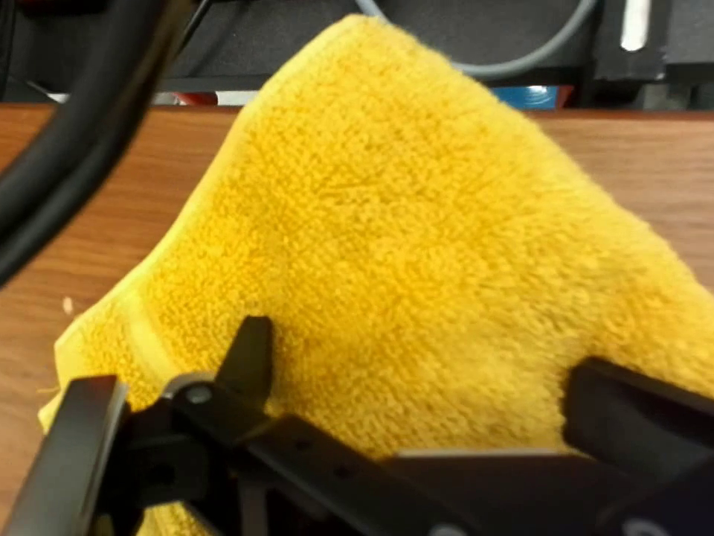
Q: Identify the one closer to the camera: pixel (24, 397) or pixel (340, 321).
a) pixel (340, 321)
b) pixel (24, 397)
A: a) pixel (340, 321)
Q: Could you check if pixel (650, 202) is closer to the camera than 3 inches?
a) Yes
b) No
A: b) No
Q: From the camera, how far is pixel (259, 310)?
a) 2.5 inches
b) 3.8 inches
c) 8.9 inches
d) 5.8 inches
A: d) 5.8 inches
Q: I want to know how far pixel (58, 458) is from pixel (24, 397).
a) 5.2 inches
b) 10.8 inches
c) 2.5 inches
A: a) 5.2 inches
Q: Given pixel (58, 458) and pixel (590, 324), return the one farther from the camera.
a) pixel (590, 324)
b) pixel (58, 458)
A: a) pixel (590, 324)
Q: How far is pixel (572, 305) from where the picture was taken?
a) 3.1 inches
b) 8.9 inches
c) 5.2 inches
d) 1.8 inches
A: c) 5.2 inches
